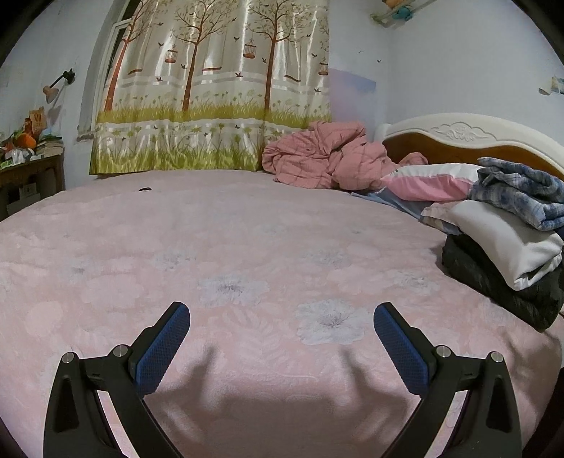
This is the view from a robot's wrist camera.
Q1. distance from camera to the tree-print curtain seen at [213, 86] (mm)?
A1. It's roughly 1083 millimeters from the lens.

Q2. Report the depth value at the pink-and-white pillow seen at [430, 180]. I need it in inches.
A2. I'd estimate 22.9 inches.

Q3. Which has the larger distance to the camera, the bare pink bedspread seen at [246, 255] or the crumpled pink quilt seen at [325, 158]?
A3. It's the crumpled pink quilt.

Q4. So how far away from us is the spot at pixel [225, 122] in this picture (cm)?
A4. The depth is 118.1 centimeters.

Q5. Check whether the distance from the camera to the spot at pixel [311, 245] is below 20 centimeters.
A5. No.

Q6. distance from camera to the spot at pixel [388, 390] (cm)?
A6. 12.2 centimeters from the camera.

